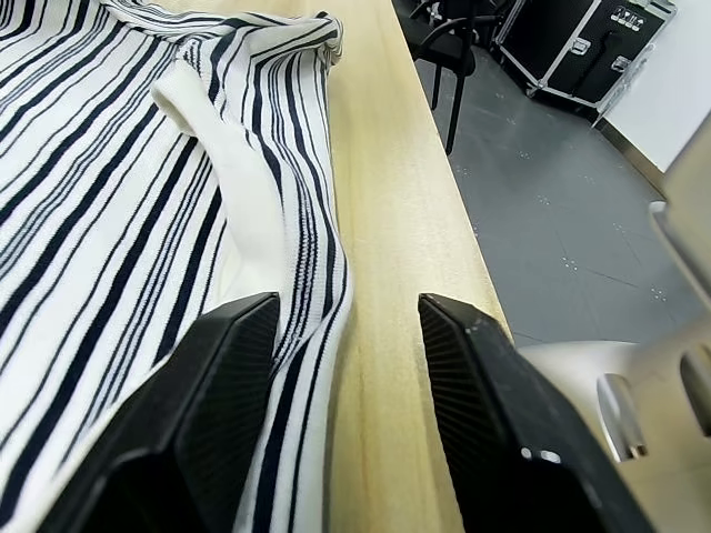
Which sits in front relative to the camera, point (x=73, y=281) or point (x=42, y=69)?
Point (x=73, y=281)

Tell me how far into the scene point (x=423, y=486) sits, measured from the camera. I need it in inches. Say it as you would aloud.
Four inches

What is the distance between point (x=292, y=262) and point (x=118, y=291), measured point to point? I need it in inches. Say it as you would aloud.
Two inches

Please tell me the depth of point (x=292, y=262) as seen from the camera. I need it in inches. Say it as you would aloud.
Five inches

Can you tell how far point (x=430, y=462) is from the camera? I need it in inches. Say it as you would aloud.
Four inches

Compute the depth of point (x=118, y=291) in camera coordinates. I need it in inches. Say it as you would aloud.
Four inches

distance from point (x=423, y=486) to point (x=42, y=69)? I need it in inches. Say it as you would aloud.
Nine inches

What's the camera depth reading for point (x=327, y=54)? I need it in inches. Say it as you would aloud.
Nine inches

